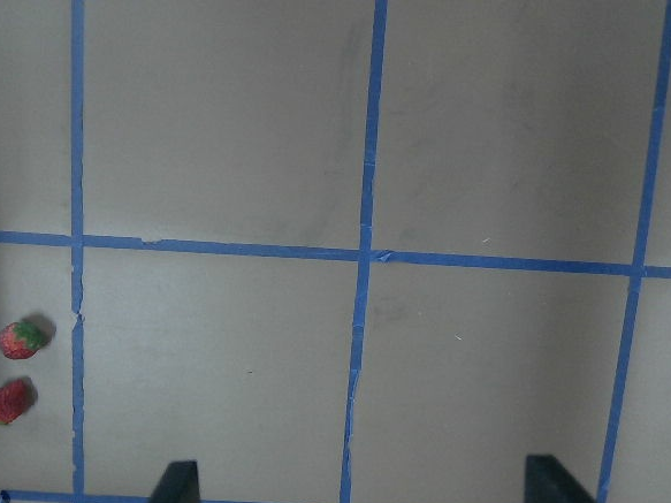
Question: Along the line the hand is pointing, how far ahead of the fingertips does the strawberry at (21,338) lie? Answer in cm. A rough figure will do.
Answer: 27 cm.

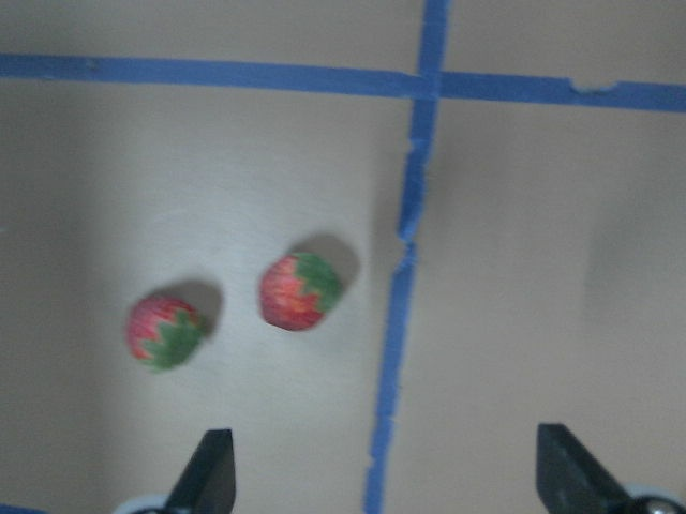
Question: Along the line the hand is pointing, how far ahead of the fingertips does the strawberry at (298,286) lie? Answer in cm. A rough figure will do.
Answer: 3 cm.

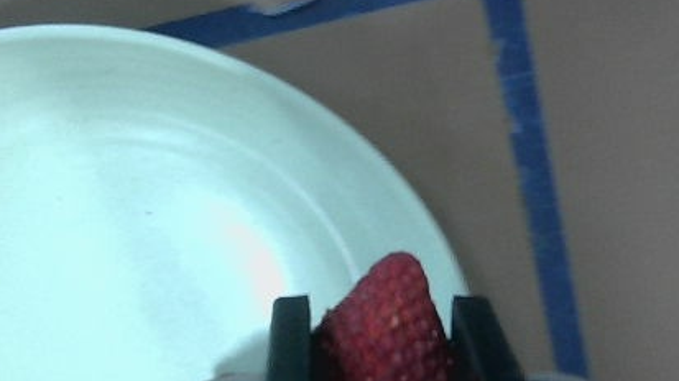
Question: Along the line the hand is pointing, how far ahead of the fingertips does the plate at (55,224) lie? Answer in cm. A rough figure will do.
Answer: 6 cm.

